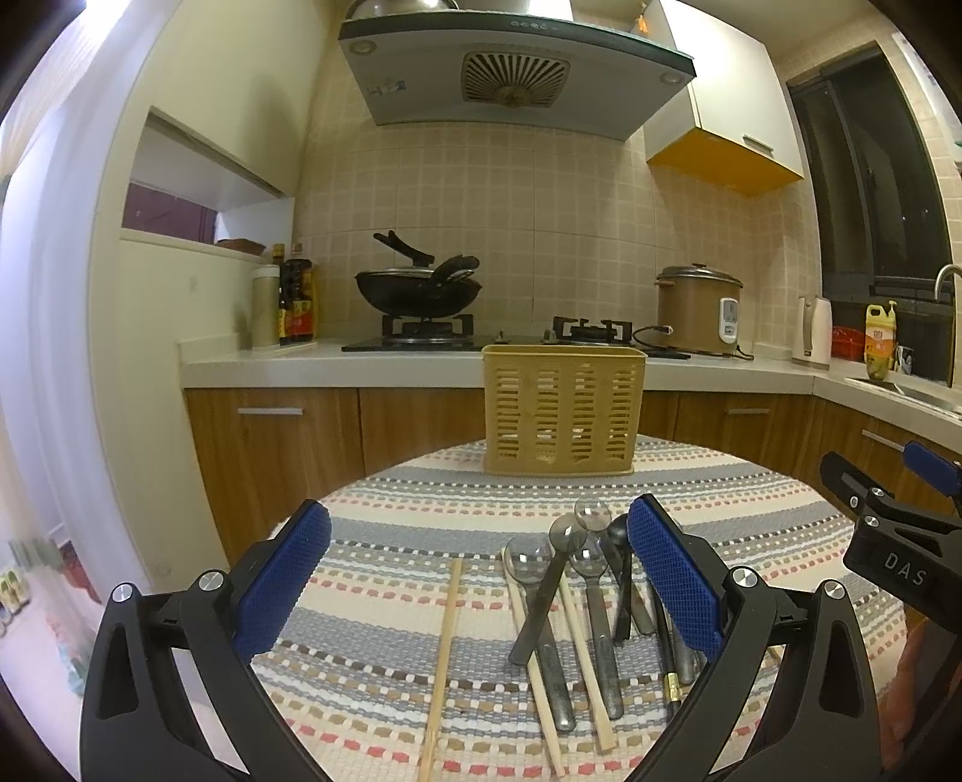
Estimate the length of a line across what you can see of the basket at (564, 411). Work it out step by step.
Real size ≈ 18.2 cm
Edge pixels: (484, 410), (640, 410)
Size in the image = 640 - 484 = 156 px
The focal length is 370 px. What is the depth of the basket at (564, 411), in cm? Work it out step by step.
Distance = focal length × real size / size in the image = 370 × 18.2 / 156 = 43.2 cm
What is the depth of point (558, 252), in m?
1.141
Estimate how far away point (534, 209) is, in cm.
110.3
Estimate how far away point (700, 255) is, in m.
1.159
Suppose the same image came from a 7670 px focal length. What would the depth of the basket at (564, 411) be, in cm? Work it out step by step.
Distance = focal length × real size / size in the image = 7670 × 18.2 / 156 = 894.8 cm
